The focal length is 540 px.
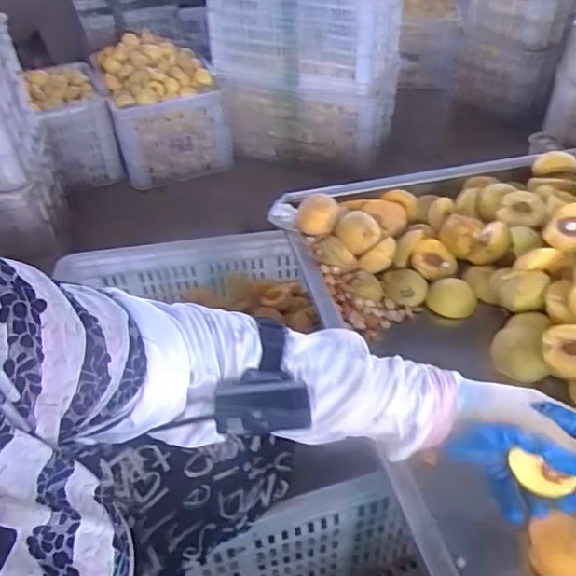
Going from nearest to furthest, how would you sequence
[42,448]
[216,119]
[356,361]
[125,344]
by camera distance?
[42,448]
[125,344]
[356,361]
[216,119]

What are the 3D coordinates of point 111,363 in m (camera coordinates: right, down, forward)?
(-0.106, 0.046, 0.322)

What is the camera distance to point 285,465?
62.4cm

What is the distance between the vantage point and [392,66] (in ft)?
5.53

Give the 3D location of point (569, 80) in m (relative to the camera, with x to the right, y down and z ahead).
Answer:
(0.622, -0.459, 1.185)

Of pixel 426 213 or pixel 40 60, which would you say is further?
pixel 40 60

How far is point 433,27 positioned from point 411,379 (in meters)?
1.97

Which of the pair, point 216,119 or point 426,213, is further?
point 216,119

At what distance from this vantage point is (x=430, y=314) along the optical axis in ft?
2.33

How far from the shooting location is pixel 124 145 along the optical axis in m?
1.67

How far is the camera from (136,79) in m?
1.65

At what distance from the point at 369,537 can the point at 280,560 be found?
0.412ft

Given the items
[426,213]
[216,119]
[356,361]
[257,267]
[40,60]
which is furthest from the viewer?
[40,60]

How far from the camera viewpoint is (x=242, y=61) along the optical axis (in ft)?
5.34

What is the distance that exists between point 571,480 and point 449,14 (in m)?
2.04

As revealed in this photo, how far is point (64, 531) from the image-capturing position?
0.29 metres

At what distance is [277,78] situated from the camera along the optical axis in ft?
5.28

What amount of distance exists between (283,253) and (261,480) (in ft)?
1.83

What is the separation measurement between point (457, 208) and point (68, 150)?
1326 millimetres

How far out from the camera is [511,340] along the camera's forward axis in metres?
0.61

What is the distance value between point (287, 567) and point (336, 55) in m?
1.29

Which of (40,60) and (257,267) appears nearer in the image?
(257,267)

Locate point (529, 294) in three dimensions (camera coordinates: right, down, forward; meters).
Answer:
(0.289, 0.008, 0.641)
